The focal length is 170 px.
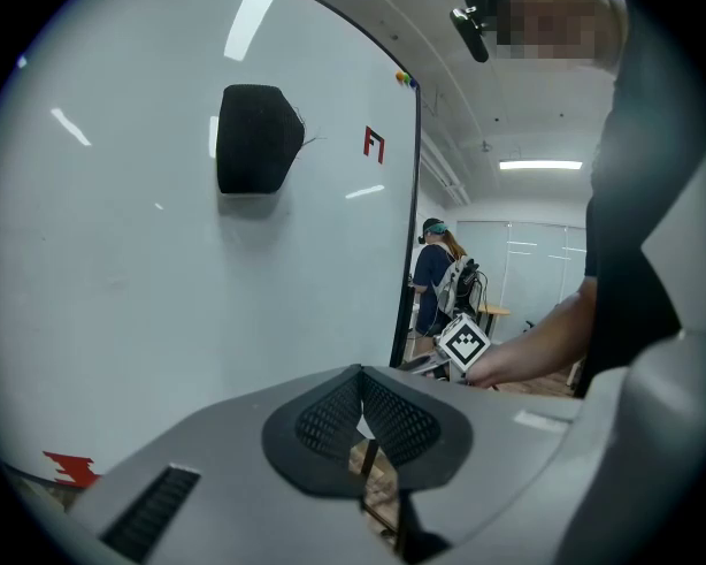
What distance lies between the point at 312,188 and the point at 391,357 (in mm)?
380

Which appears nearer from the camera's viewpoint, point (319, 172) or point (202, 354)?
point (202, 354)

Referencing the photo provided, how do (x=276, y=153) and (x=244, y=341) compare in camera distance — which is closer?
(x=276, y=153)

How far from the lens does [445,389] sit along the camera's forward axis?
71 mm

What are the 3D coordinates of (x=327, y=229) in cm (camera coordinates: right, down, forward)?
(-3.4, -7.0, 22.3)

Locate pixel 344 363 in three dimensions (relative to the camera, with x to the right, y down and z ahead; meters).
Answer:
(-0.015, 0.141, 0.287)

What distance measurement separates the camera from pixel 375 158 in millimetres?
258

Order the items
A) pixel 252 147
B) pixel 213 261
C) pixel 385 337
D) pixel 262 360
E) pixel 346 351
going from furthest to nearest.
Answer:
pixel 385 337, pixel 346 351, pixel 262 360, pixel 213 261, pixel 252 147

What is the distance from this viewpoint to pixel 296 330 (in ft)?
0.710

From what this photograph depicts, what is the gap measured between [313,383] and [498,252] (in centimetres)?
407.0

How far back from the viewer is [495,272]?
288.3 cm

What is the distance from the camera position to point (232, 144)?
10.3 cm

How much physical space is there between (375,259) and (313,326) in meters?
0.151

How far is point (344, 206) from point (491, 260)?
390.2 centimetres

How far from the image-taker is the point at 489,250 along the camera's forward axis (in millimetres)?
2957

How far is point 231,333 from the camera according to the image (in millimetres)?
163

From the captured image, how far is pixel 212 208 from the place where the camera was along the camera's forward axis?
5.19 inches

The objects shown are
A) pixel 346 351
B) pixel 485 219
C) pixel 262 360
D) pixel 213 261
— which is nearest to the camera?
pixel 213 261

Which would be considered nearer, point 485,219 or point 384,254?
point 384,254

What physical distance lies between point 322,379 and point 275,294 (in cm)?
13.3

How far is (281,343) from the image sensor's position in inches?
8.05

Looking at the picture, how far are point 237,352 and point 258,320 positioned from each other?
0.148 feet

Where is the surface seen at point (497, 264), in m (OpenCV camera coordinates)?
(2.870, -0.364, 2.850)
